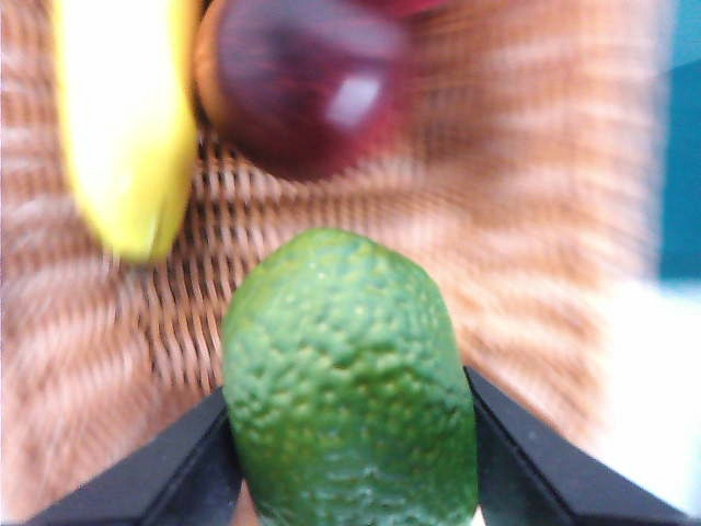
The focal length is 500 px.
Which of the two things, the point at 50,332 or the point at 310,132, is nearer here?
the point at 310,132

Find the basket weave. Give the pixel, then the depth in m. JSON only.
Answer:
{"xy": [526, 219], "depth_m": 0.176}

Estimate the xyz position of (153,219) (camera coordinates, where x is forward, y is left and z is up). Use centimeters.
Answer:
(16.5, 6.8, 1.4)

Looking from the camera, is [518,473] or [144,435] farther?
[144,435]

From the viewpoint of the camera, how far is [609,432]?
16.3 cm

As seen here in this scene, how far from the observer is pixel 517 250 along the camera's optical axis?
18.2 centimetres

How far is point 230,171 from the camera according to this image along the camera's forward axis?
0.197 m

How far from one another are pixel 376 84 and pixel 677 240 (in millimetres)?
176

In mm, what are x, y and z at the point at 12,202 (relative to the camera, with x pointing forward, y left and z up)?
(149, 103, 18)

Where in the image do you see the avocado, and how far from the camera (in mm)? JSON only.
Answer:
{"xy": [351, 384], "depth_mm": 82}

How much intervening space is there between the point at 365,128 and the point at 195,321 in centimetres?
10.8

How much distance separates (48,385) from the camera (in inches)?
6.44

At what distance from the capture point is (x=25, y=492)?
151 millimetres

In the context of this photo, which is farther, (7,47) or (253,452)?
(7,47)

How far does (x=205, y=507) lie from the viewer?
9.0 centimetres

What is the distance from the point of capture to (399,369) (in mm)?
84

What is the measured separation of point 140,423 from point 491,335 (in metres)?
0.142

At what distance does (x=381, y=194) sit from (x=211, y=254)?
0.074 meters

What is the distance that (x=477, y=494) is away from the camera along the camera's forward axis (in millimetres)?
101
